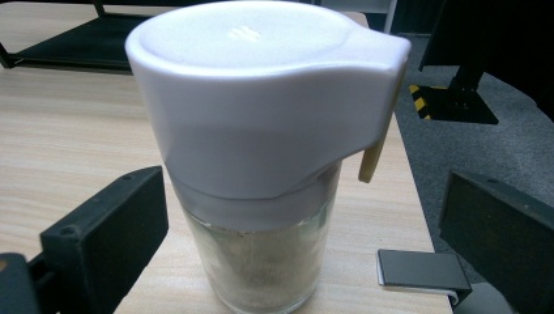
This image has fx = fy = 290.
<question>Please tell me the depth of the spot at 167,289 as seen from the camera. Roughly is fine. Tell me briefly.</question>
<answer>Around 6 in.</answer>
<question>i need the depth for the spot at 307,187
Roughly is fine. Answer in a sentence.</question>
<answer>Its depth is about 3 in.</answer>
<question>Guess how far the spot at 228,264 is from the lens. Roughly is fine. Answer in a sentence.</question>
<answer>It's roughly 4 in from the lens.</answer>
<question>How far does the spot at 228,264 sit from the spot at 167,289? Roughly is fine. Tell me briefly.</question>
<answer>Somewhere around 3 in.</answer>
